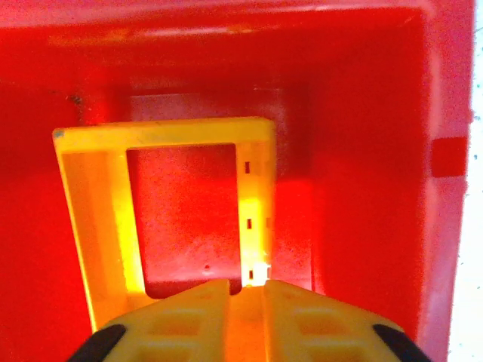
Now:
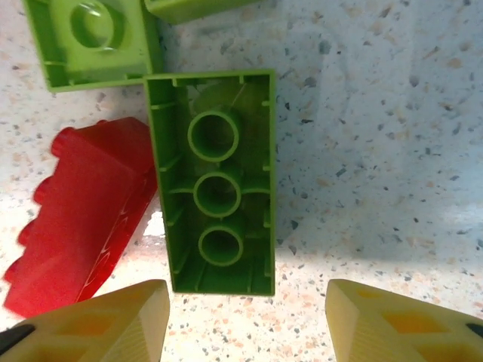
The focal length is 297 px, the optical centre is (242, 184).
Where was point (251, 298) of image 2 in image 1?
out of view
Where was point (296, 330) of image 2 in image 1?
out of view
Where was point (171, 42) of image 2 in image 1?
out of view
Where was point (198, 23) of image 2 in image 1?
out of view
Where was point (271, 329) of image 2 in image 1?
out of view
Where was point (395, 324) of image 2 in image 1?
on the gripper
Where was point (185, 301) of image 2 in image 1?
out of view
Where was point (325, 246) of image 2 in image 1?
out of view
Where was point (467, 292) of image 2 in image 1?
out of view
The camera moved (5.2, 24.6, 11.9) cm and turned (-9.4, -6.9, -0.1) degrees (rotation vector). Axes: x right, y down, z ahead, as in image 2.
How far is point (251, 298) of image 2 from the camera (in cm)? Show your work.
In image 1: out of view, so can't triangulate
Estimated depth ≈ 11.7 cm
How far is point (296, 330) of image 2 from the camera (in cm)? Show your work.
In image 1: out of view, so can't triangulate
Estimated depth ≈ 12.0 cm
